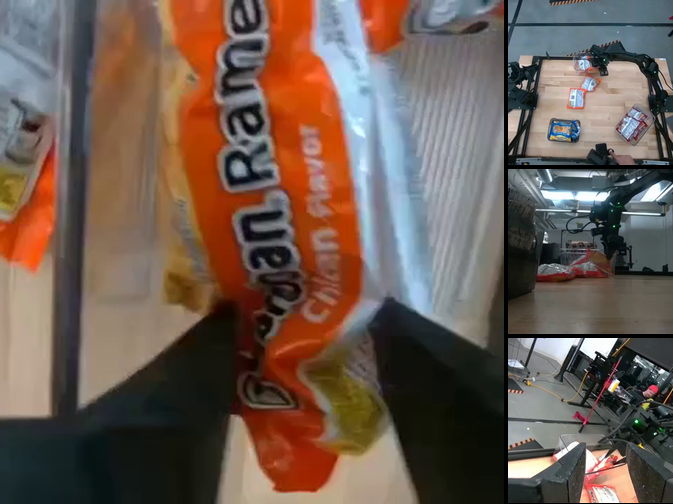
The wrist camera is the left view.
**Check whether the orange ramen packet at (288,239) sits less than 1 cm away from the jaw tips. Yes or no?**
no

